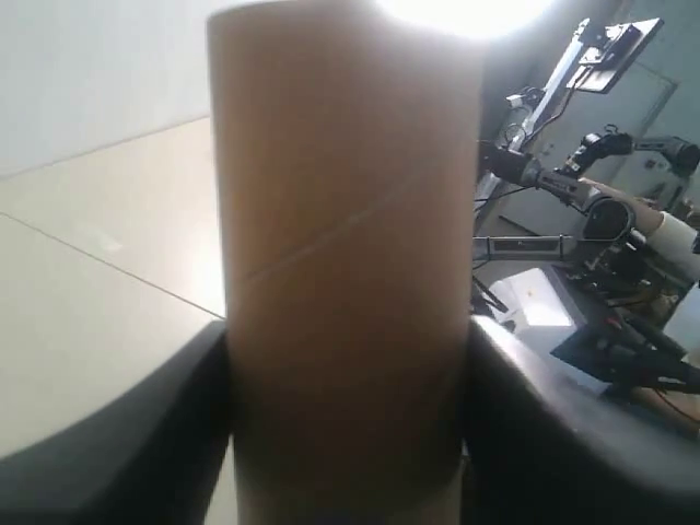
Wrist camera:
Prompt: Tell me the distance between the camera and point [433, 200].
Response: 8.9 cm.

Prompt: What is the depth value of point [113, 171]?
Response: 99.8 cm.

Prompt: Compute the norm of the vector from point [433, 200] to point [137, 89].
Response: 114.3 cm.

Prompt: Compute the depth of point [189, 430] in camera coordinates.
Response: 8.0 cm.

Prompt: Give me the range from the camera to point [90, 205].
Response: 85.8 cm.

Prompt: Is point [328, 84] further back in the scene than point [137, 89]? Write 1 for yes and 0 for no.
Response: 0

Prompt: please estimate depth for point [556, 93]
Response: 130.5 cm.

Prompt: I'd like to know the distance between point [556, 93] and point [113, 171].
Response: 100.8 cm.

